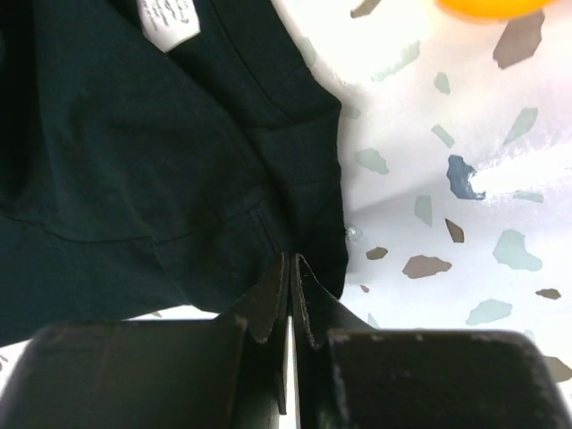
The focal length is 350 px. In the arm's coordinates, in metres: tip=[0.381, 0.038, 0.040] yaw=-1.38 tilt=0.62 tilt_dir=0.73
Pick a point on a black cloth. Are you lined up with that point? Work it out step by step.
Black cloth: pixel (162, 173)
Spot straight below the gripper: (302, 246)
Offset right in the image ≈ -0.067 m
Offset up in the image ≈ 0.032 m
Image right, in the arm's axes = (cos(yaw), sin(yaw)) = (cos(-1.38), sin(-1.38)) = (0.190, -0.982)
Image up, in the arm's axes = (-sin(yaw), cos(yaw)) = (0.982, 0.190)
Move = offset right × image right + offset up × image up = -0.067 × (0.190, -0.982) + 0.032 × (0.982, 0.190) = (0.019, 0.072) m
New position = tip + move = (0.381, 0.038) + (0.019, 0.072) = (0.400, 0.110) m
Distance to move = √(0.019² + 0.072²) = 0.074 m
Lined up (within 0.02 m)? 0.074 ≥ 0.02, so no
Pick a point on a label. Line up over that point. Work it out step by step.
Label: pixel (170, 21)
Spot straight below the gripper: (302, 246)
Offset right in the image ≈ -0.066 m
Offset up in the image ≈ 0.099 m
Image right, in the arm's axes = (cos(yaw), sin(yaw)) = (cos(-1.38), sin(-1.38)) = (0.190, -0.982)
Image up, in the arm's axes = (-sin(yaw), cos(yaw)) = (0.982, 0.190)
Move = offset right × image right + offset up × image up = -0.066 × (0.190, -0.982) + 0.099 × (0.982, 0.190) = (0.085, 0.084) m
New position = tip + move = (0.381, 0.038) + (0.085, 0.084) = (0.466, 0.122) m
Distance to move = √(0.085² + 0.084²) = 0.120 m
Lined up already (within 0.02 m)? 0.120 ≥ 0.02, so no
